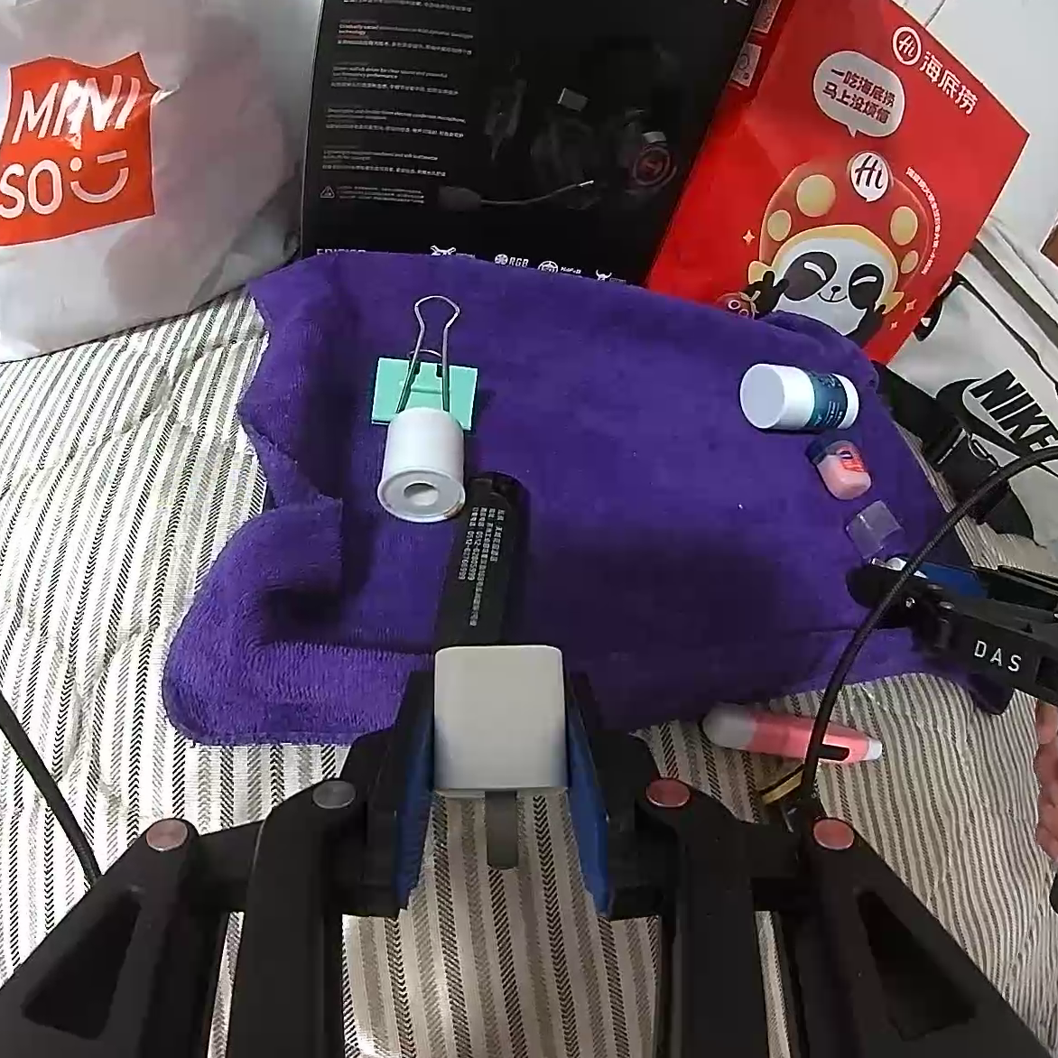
<question>A tray lid slides in from the camera's right side. Which is hidden first: the pink marker located at [787, 734] or the white cylinder located at [422, 472]?</question>
<answer>the pink marker</answer>
<question>If the white plug block located at [498, 734] and the white cylinder located at [422, 472] swapped places, would the white plug block located at [498, 734] end up closer to the camera than it is now?</question>
<answer>no</answer>
<question>Seen from the camera, in which direction would pushing the white plug block located at [498, 734] sideways first bring it nearer to the pink marker located at [787, 734]: left or right?</question>
<answer>right</answer>
